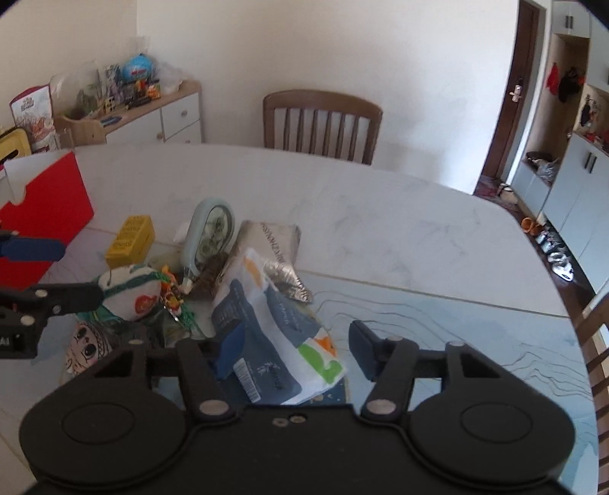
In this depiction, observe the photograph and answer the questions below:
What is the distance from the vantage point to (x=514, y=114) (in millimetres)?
1899

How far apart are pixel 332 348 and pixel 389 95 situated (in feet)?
3.587

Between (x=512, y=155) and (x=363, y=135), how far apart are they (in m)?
2.269

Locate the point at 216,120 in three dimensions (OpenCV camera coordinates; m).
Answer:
(-0.365, -0.626, 1.128)

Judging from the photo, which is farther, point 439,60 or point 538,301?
point 439,60

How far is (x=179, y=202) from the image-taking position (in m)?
0.372

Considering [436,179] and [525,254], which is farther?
[436,179]

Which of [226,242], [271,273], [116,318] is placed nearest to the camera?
[116,318]

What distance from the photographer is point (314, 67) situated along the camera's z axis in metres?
0.920

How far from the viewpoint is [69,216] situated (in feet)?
0.945

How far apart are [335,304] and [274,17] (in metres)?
1.113

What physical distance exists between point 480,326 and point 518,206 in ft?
8.918

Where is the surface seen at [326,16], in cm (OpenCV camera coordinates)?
(10.6, -90.7, 76.4)

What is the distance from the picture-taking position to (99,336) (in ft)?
0.571

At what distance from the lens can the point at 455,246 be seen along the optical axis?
1.104ft

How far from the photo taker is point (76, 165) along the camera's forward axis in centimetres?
28.0

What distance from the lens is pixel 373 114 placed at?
0.909 m
